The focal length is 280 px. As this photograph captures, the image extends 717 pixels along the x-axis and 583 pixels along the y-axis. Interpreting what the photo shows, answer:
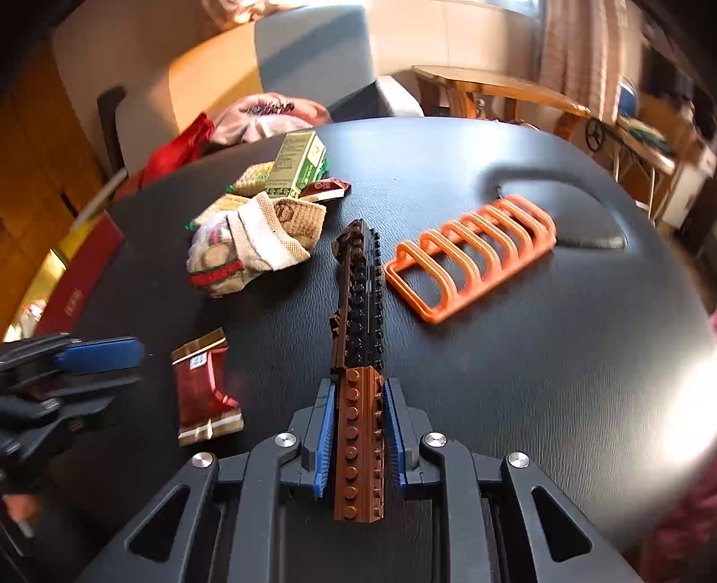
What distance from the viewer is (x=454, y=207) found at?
213mm

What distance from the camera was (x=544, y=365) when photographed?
128 millimetres

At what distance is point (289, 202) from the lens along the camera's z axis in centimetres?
17.3

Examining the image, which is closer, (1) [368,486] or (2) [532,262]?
(1) [368,486]

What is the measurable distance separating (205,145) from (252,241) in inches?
23.52

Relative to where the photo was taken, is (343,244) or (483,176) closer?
(343,244)

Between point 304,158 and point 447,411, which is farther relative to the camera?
point 304,158

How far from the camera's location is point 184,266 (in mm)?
216

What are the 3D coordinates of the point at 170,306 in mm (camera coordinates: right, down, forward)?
(-154, -7, 190)

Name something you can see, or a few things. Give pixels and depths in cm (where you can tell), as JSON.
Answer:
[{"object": "toy-brick bar", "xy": [359, 314], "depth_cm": 13.2}, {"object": "red-rimmed gold container", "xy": [76, 287]}, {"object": "ribbed orange plastic rack", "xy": [471, 260]}, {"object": "tabletop", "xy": [493, 404], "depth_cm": 12.1}, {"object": "soft knitted sock", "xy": [251, 251], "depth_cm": 16.2}]

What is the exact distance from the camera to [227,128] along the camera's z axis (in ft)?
1.636

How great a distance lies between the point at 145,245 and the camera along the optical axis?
259 millimetres

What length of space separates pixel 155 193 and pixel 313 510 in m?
0.535

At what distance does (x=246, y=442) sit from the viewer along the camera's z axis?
0.125 m

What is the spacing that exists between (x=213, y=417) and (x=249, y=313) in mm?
74

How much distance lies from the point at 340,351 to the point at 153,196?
0.483 m

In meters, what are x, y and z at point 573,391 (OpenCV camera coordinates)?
(0.121, 0.043, 0.115)

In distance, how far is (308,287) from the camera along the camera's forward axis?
0.587 ft
